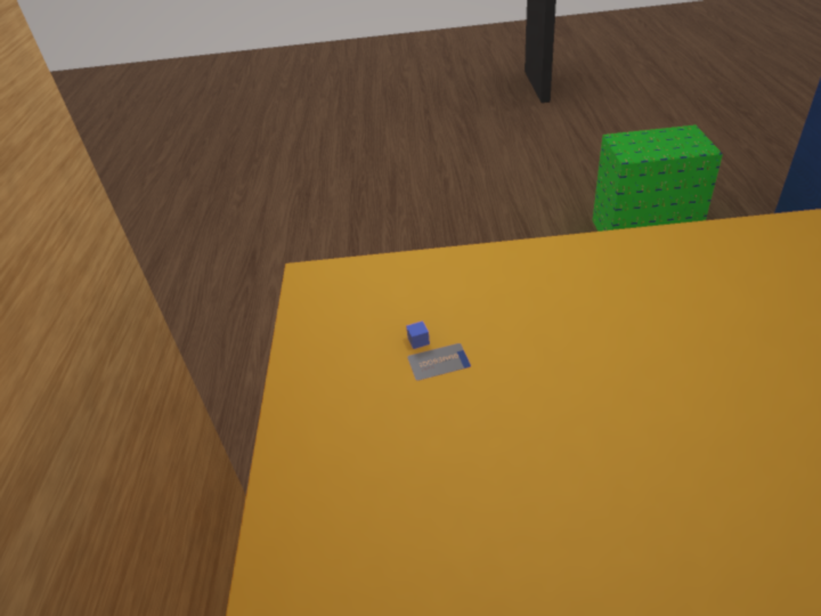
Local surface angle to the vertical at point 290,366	90 degrees
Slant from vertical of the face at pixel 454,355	90 degrees
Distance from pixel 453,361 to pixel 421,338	2.4 inches
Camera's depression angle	41 degrees
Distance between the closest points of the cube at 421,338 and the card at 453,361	0.4 inches
